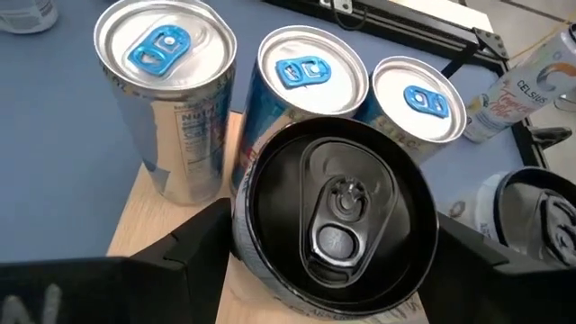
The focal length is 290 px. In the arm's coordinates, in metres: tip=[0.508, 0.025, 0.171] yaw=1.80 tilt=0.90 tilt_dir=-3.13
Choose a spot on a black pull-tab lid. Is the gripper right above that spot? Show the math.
Black pull-tab lid: pixel (348, 185)
Spot straight below the gripper: (321, 214)
Offset right in the picture ≈ -0.001 m
Offset up in the picture ≈ -0.002 m
Picture right, in the arm's axes = (cos(yaw), sin(yaw)) = (cos(1.80), sin(1.80)) = (-0.227, 0.974)
Picture up, in the arm's axes = (-sin(yaw), cos(yaw)) = (-0.974, -0.227)
Move = offset right · picture right + offset up · picture up = -0.001 · (-0.227, 0.974) + (-0.002) · (-0.974, -0.227) = (0.002, -0.001) m
New position = tip + move = (0.508, 0.025) + (0.002, -0.001) = (0.510, 0.024) m
Distance to move = √(0.002² + (-0.001)²) = 0.002 m
Lined up (within 0.02 m)? 0.002 < 0.02, so yes
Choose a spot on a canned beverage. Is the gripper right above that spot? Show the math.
Canned beverage: pixel (165, 40)
Spot straight below the gripper: (321, 214)
Offset right in the picture ≈ -0.066 m
Offset up in the picture ≈ 0.060 m
Picture right, in the arm's axes = (cos(yaw), sin(yaw)) = (cos(1.80), sin(1.80)) = (-0.227, 0.974)
Picture up, in the arm's axes = (-sin(yaw), cos(yaw)) = (-0.974, -0.227)
Move = offset right · picture right + offset up · picture up = -0.066 · (-0.227, 0.974) + 0.060 · (-0.974, -0.227) = (-0.043, -0.078) m
New position = tip + move = (0.508, 0.025) + (-0.043, -0.078) = (0.465, -0.053) m
Distance to move = √((-0.043)² + (-0.078)²) = 0.089 m
Lined up (within 0.02 m)? 0.089 ≥ 0.02, so no
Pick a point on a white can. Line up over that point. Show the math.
White can: pixel (29, 16)
Spot straight below the gripper: (321, 214)
Offset right in the picture ≈ -0.235 m
Offset up in the picture ≈ 0.220 m
Picture right, in the arm's axes = (cos(yaw), sin(yaw)) = (cos(1.80), sin(1.80)) = (-0.227, 0.974)
Picture up, in the arm's axes = (-sin(yaw), cos(yaw)) = (-0.974, -0.227)
Move = offset right · picture right + offset up · picture up = -0.235 · (-0.227, 0.974) + 0.220 · (-0.974, -0.227) = (-0.161, -0.279) m
New position = tip + move = (0.508, 0.025) + (-0.161, -0.279) = (0.347, -0.254) m
Distance to move = √((-0.161)² + (-0.279)²) = 0.322 m
Lined up before the move (within 0.02 m)? 0.322 ≥ 0.02, so no
